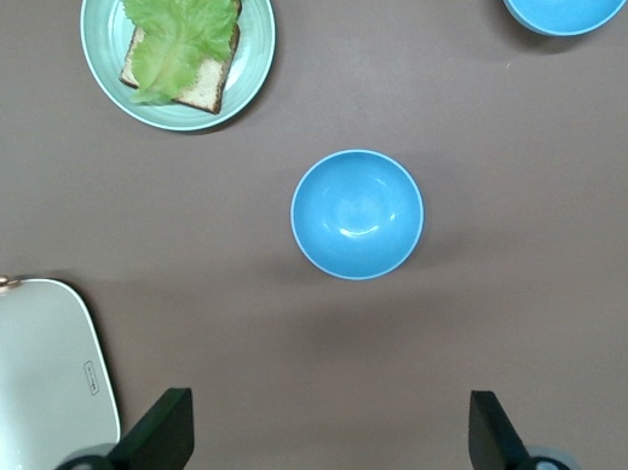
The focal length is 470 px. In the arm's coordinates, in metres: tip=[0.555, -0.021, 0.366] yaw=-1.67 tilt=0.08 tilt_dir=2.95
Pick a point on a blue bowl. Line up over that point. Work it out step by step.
Blue bowl: at (357, 207)
Where the gripper would land: (356, 226)
Gap right in the image ≈ 0.002 m
Gap up in the image ≈ 0.020 m
Image right, in the arm's axes = (cos(yaw), sin(yaw)) = (cos(-1.67), sin(-1.67)) = (-0.099, -0.995)
Image up, in the arm's axes = (-sin(yaw), cos(yaw)) = (0.995, -0.099)
Move = gap right * image right + gap up * image up = 0.002 * (-0.099, -0.995) + 0.020 * (0.995, -0.099) = (0.020, -0.004) m
New position = tip + move = (0.555, -0.021) + (0.020, -0.004) = (0.575, -0.025) m
Distance to move = sqrt(0.020^2 + (-0.004)^2) = 0.02040 m
Lined up to begin with (within 0.02 m)? 0.02040 >= 0.02, so no
